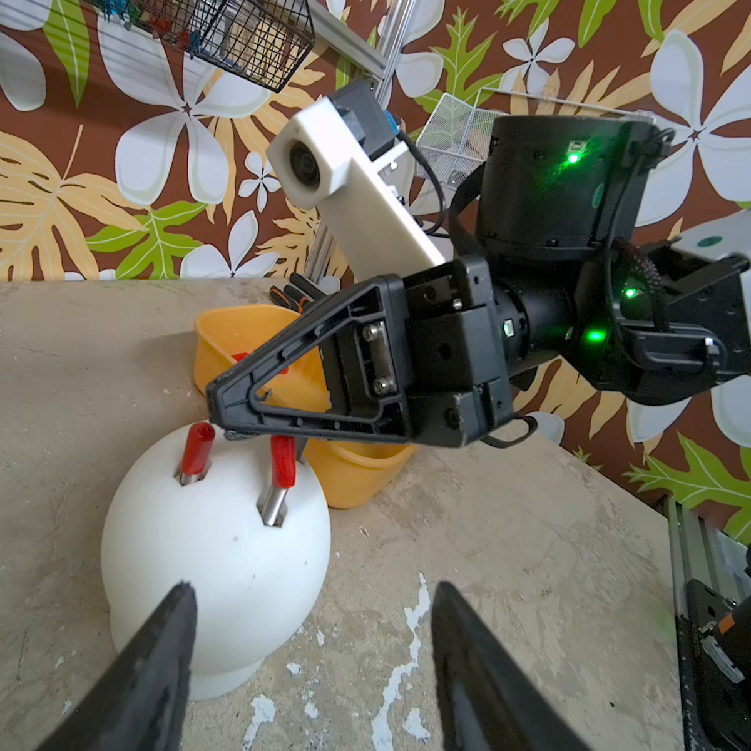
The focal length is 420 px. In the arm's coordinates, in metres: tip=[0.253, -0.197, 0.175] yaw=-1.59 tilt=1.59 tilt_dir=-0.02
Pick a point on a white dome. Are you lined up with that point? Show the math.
White dome: at (215, 552)
Going straight down, the gripper lands: below the picture
Gap right in the picture ~ -0.023 m
Gap up in the picture ~ 0.063 m
Picture right, in the arm's axes = (cos(yaw), sin(yaw)) = (cos(-1.59), sin(-1.59)) = (-0.019, -1.000)
Picture up, in the arm's axes = (-sin(yaw), cos(yaw)) = (1.000, -0.019)
Move = gap right * picture right + gap up * picture up = -0.023 * (-0.019, -1.000) + 0.063 * (1.000, -0.019) = (0.063, 0.022) m
Goal = tip + move = (0.253, -0.197) + (0.063, 0.022) = (0.316, -0.175) m
Distance to move = sqrt(0.063**2 + 0.022**2) = 0.067 m
Lined up (within 0.02 m)? 0.067 >= 0.02, so no
